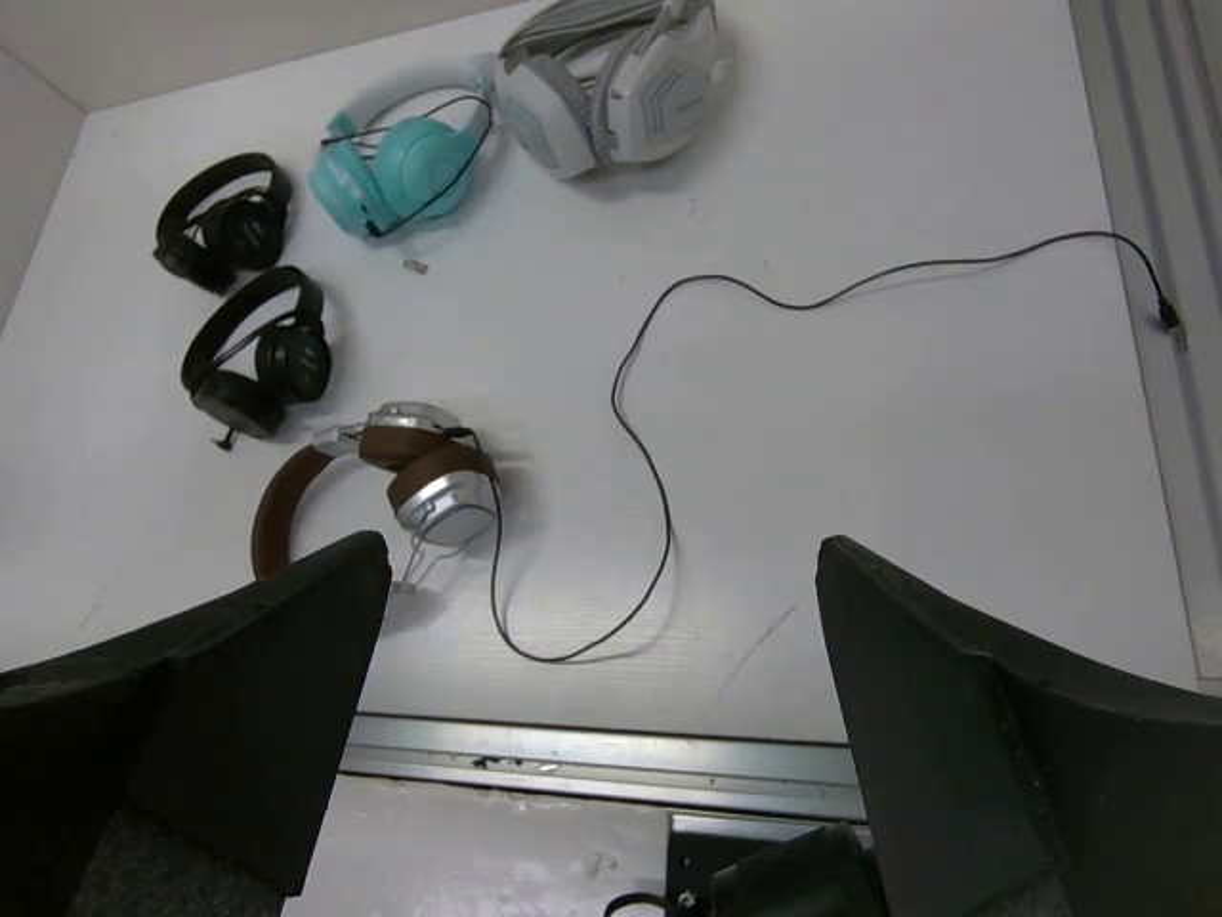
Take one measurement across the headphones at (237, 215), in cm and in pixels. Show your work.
Real span ≈ 15.0 cm
Endpoints: (177, 275), (283, 170)
Apparent span = √((283 − 177)² + (275 − 170)²) = 149 px
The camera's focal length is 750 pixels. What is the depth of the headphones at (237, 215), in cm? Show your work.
Depth = focal length × real span ÷ apparent span = 750 × 15.0 ÷ 149 = 75.5 cm
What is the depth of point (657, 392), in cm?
56.4
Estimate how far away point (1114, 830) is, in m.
0.059
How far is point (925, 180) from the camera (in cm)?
55.8
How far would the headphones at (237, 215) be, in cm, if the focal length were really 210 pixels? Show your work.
Depth = focal length × real span ÷ apparent span = 210 × 15.0 ÷ 149 = 21.1 cm
